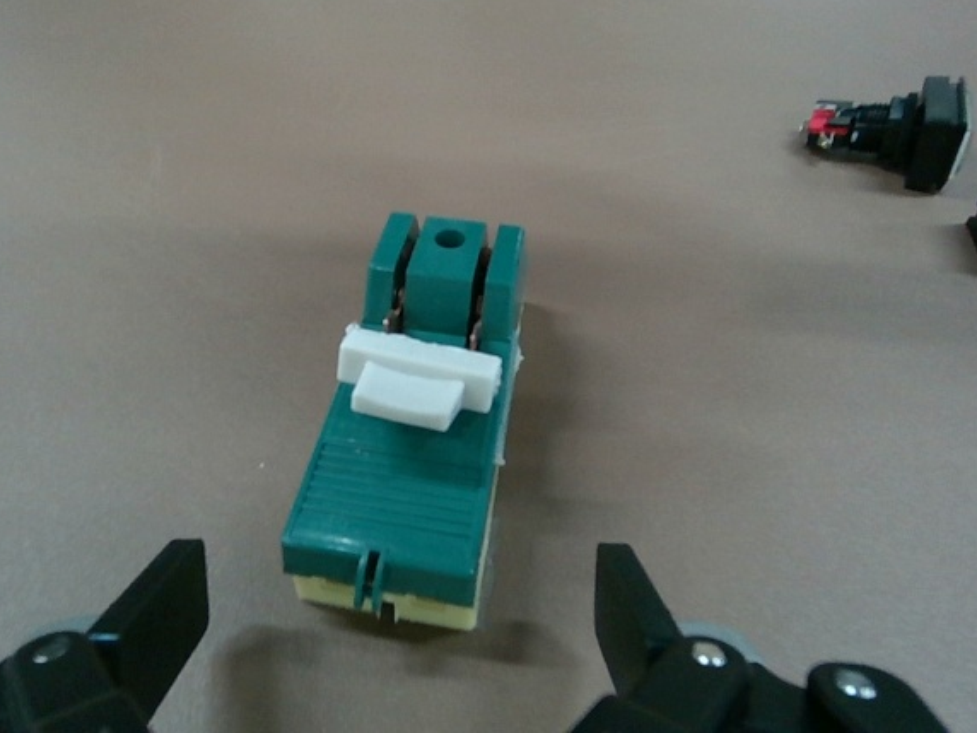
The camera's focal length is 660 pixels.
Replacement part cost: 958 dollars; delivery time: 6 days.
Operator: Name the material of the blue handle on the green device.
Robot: The handle is white, and it looks like plastic.
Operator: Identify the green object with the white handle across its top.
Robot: It looks like an electrical knife switch.
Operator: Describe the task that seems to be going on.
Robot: A gripper seems to be approaching a green electrical device on a flat surface, perhaps to grasp it or work its handle.
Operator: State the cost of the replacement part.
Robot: The replacement part costs 958 dollars.
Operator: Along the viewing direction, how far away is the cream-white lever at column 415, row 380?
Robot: Roughly 152 mm.
